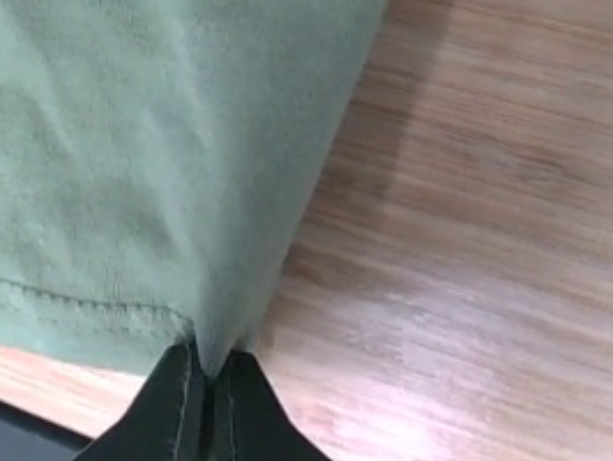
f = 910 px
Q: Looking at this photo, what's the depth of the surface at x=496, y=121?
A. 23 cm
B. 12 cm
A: B
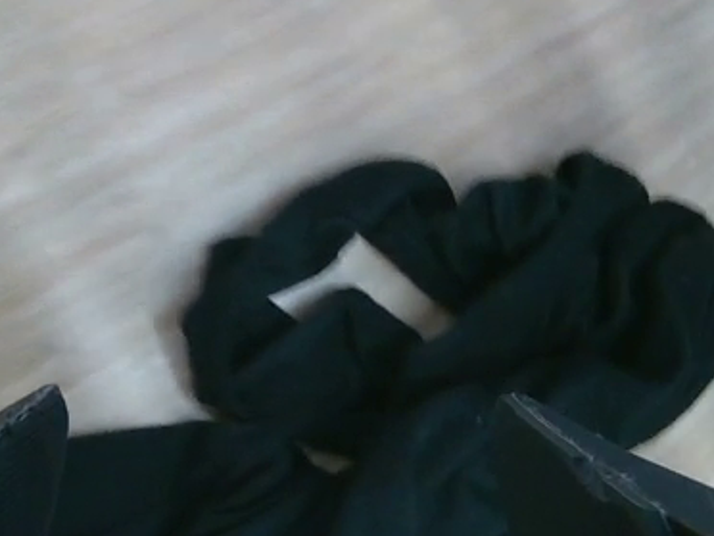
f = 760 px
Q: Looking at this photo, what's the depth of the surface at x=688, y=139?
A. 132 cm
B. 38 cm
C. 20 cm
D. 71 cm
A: B
